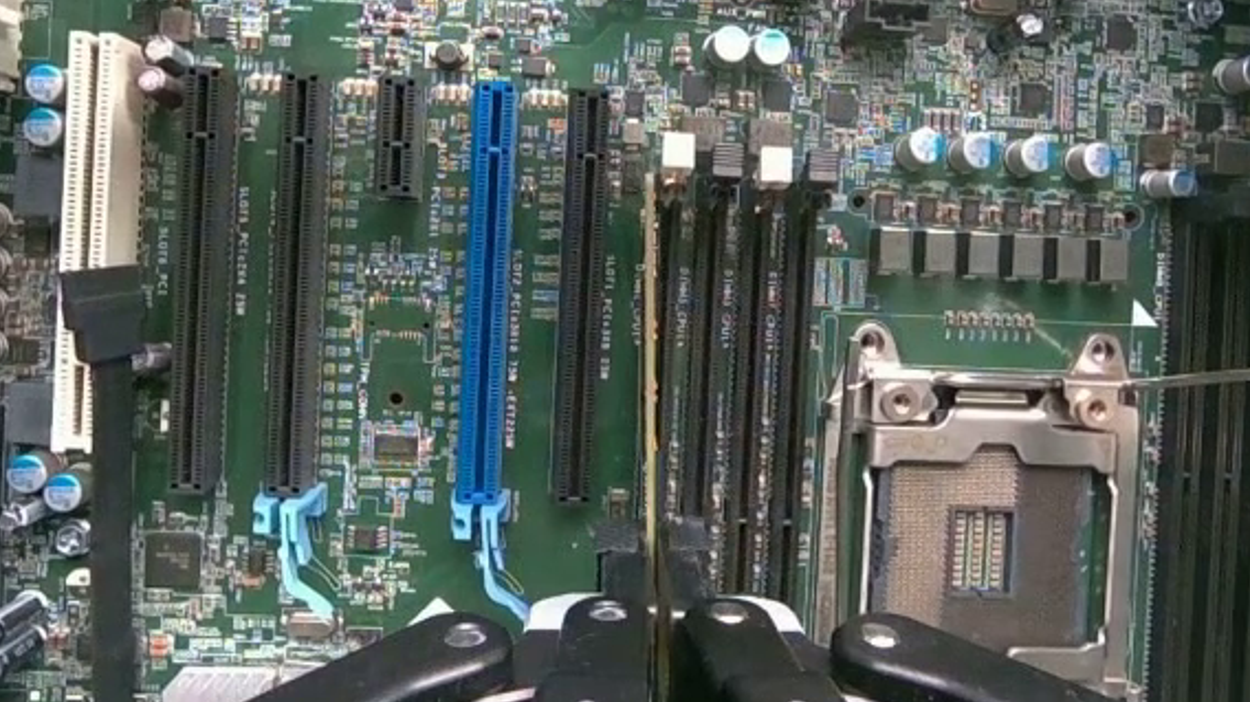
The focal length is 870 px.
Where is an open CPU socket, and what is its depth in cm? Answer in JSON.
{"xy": [987, 535], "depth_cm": 20.0}
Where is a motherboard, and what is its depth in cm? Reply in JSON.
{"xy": [346, 40], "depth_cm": 19.2}
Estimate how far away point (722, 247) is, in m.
0.195
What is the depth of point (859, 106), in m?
0.200
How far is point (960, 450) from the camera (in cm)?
19.6
